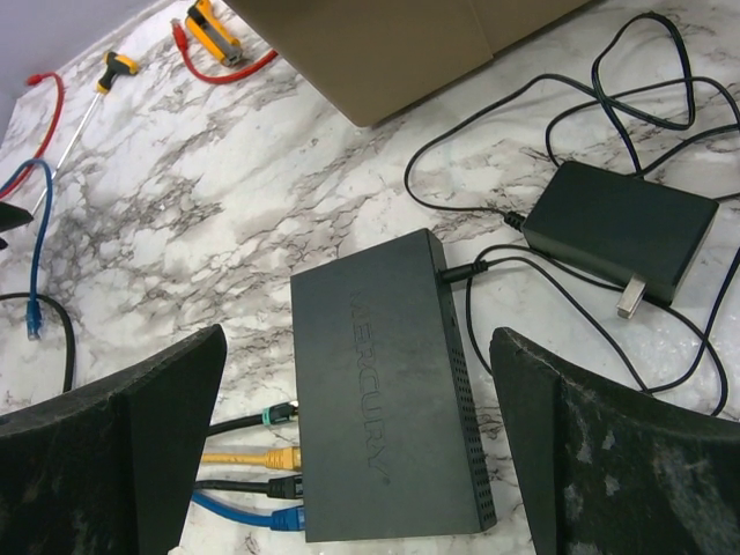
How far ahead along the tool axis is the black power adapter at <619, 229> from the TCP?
The black power adapter at <619, 229>: 6.8 centimeters.

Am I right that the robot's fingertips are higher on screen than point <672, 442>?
Yes.

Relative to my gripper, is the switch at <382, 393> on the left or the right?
right

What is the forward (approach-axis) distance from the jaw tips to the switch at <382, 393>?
That'd be 3.1 centimeters.

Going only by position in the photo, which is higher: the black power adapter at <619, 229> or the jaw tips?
The black power adapter at <619, 229> is higher in the photo.

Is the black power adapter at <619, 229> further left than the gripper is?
No.

